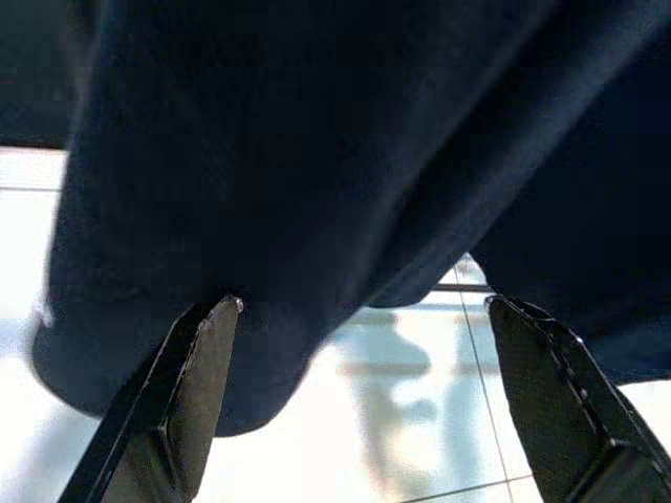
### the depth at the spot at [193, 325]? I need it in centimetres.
8.4

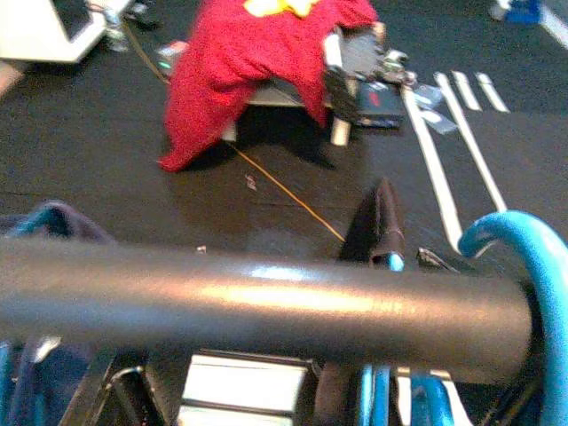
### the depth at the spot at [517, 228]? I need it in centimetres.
7.1

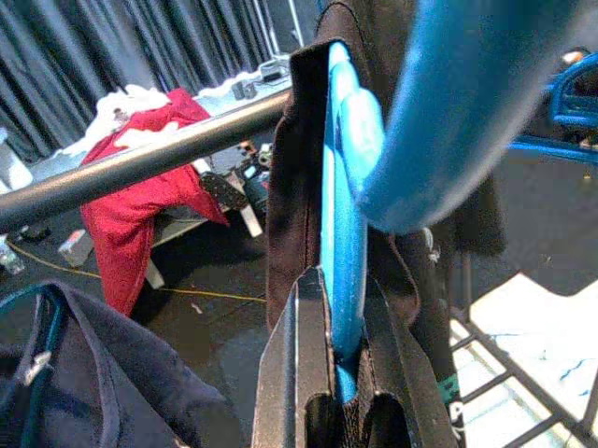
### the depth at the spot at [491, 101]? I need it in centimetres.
6.2

